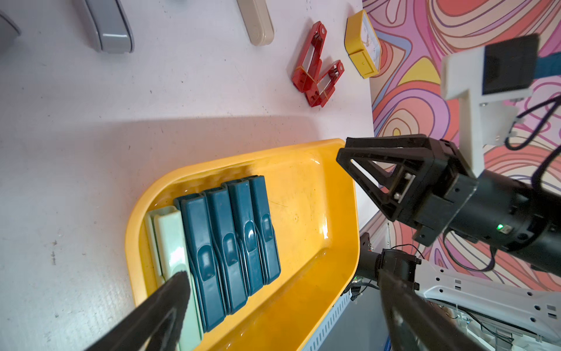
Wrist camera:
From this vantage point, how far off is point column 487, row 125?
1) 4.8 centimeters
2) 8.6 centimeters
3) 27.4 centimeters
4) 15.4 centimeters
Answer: 4)
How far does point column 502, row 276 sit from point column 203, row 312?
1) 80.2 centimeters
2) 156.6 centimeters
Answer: 1)
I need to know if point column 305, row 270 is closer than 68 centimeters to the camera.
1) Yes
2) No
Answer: 1)
